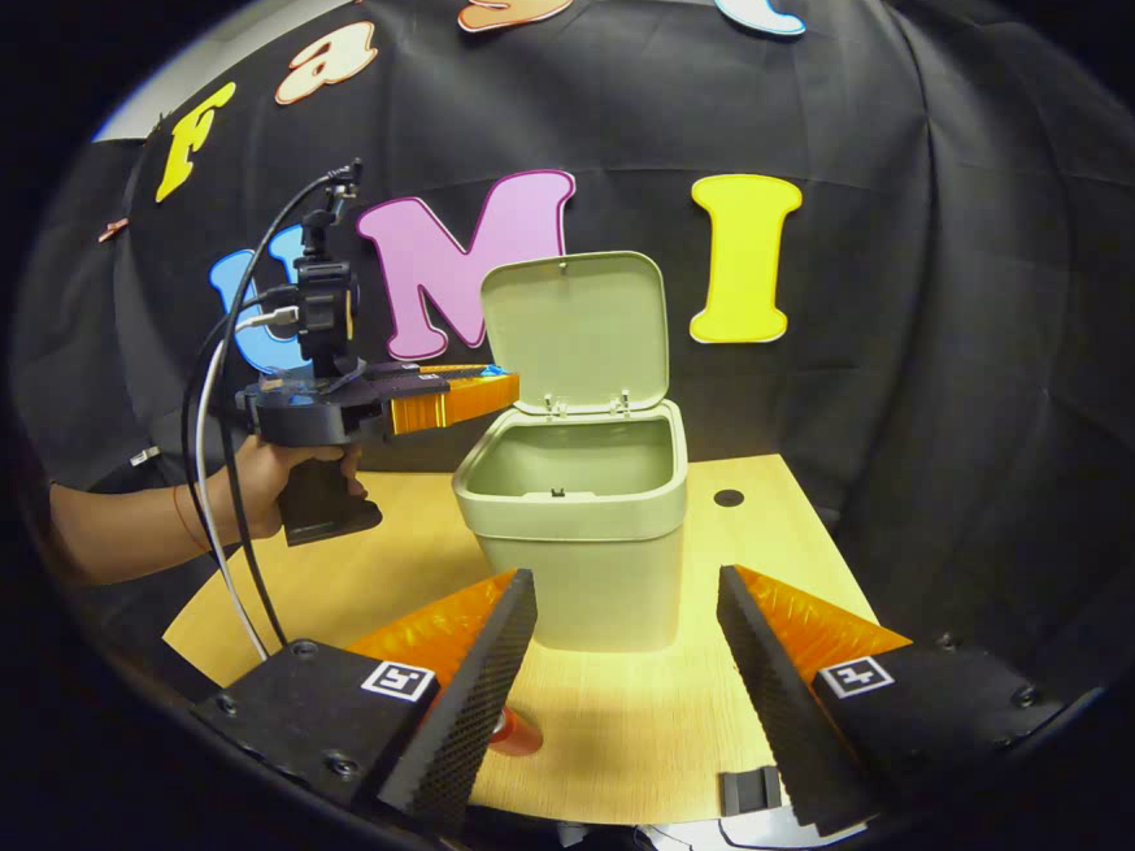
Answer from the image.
Looking at the lid, how wide is it, in mm?
Answer: 187 mm
How far apart are the pale green garbage bin at (572,472) and the lid at (572,305) in real space, point to point, in mm?
Answer: 242 mm
What depth does the camera see the lid at, in mm?
Answer: 409 mm
